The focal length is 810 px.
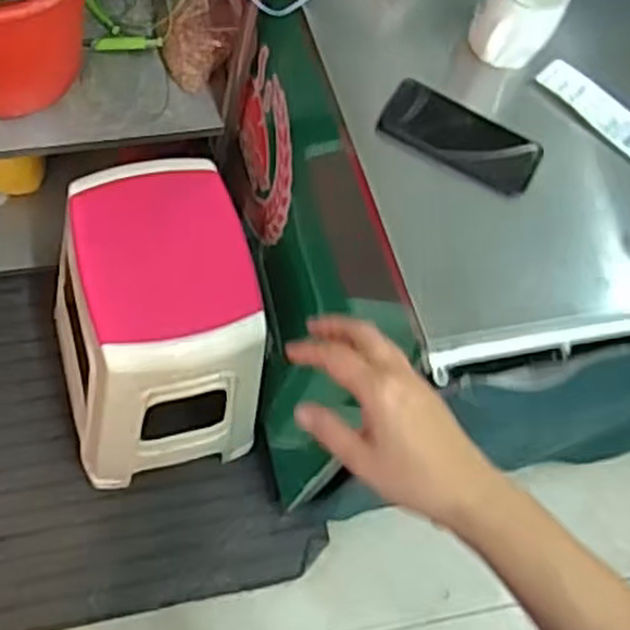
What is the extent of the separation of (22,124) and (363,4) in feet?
1.830

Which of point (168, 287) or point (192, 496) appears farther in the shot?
point (192, 496)

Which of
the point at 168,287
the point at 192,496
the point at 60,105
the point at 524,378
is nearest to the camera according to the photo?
the point at 524,378

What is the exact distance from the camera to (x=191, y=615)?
4.582 ft

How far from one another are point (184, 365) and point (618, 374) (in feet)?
1.848

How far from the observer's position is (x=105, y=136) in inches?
47.84

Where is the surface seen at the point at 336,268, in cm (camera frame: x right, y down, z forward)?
(2.8, -6.9, 119.1)

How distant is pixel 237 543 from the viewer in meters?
1.440

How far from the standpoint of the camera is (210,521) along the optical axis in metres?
1.430

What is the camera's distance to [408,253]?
95.2cm

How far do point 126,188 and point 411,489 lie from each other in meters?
0.752

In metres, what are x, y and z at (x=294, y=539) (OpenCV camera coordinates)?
(-0.043, 0.380, 1.479)

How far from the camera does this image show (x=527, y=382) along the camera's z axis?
89.4 centimetres

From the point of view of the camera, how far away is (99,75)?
1.255m

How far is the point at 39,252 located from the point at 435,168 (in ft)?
3.039

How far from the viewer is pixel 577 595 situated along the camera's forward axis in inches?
18.40

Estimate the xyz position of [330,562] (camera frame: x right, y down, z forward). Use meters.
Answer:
(0.018, 0.416, 1.487)

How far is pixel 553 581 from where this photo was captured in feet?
1.553

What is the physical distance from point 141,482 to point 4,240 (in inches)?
21.03

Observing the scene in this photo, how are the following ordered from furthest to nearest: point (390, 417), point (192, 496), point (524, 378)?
point (192, 496) → point (524, 378) → point (390, 417)

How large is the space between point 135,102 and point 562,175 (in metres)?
0.633

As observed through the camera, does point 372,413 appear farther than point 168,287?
No

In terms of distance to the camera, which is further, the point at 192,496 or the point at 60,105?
the point at 192,496
